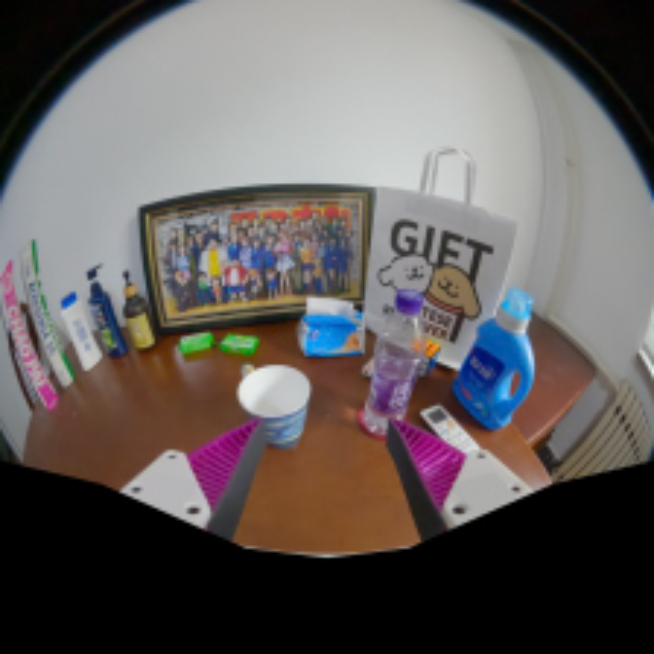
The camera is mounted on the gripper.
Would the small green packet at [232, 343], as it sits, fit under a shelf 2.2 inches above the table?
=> Yes
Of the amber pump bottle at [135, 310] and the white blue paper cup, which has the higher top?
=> The amber pump bottle
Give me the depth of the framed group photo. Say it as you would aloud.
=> Twenty-two inches
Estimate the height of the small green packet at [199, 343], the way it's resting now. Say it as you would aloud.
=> One inch
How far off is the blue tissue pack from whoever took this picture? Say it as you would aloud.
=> Twenty-two inches
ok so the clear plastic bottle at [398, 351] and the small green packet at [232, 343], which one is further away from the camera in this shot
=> The small green packet
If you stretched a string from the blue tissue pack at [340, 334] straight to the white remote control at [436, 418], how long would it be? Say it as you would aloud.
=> Ten inches
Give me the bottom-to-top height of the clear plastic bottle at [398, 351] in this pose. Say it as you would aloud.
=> Nine inches
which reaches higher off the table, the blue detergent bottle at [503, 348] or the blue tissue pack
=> The blue detergent bottle
